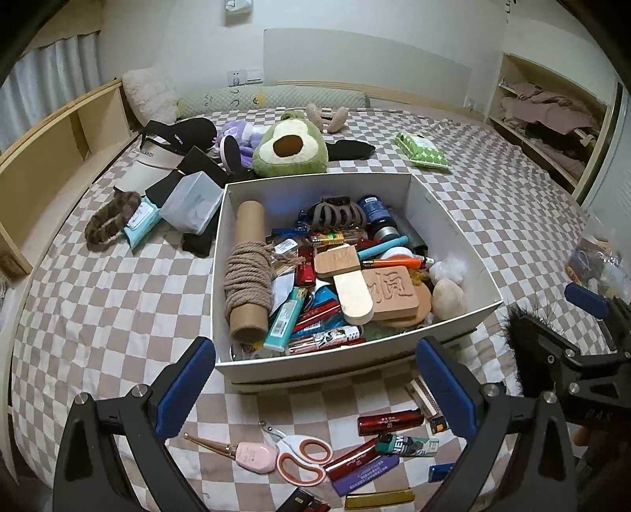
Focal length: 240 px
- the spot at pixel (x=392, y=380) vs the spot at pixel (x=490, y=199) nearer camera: spot at pixel (x=392, y=380)
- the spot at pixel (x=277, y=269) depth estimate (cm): 30
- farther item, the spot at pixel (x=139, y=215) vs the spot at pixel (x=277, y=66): spot at pixel (x=277, y=66)
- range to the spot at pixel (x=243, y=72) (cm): 83
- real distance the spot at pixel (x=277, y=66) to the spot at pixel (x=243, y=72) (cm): 16
